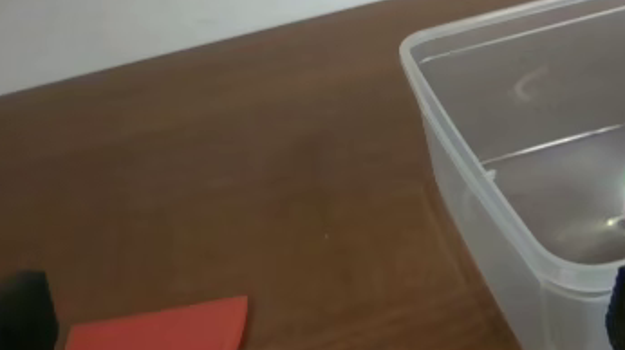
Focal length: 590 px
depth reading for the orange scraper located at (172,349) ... 290 mm
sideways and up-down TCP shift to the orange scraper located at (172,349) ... left by 81 mm / down by 171 mm
